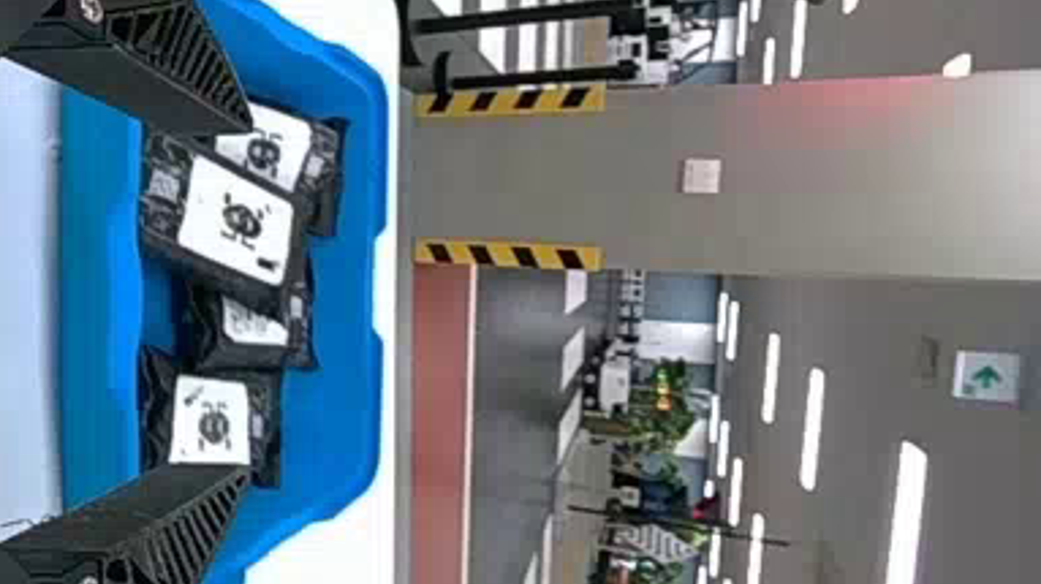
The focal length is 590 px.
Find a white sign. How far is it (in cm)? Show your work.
Position in the image: (987, 376)
Endpoints: (986, 401), (989, 353)
Size in pixels = sqrt((989 - 986)^2 + (401 - 353)^2) = 48 px
Physical size ≈ 23.0 cm
Depth = focal length * physical size / size in pixels = 590 * 23.0 / 48 = 282.7 cm
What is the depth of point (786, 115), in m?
2.094
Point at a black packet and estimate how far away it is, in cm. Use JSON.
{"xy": [221, 224], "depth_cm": 32.2}
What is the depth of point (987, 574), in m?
2.967
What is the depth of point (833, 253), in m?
2.073
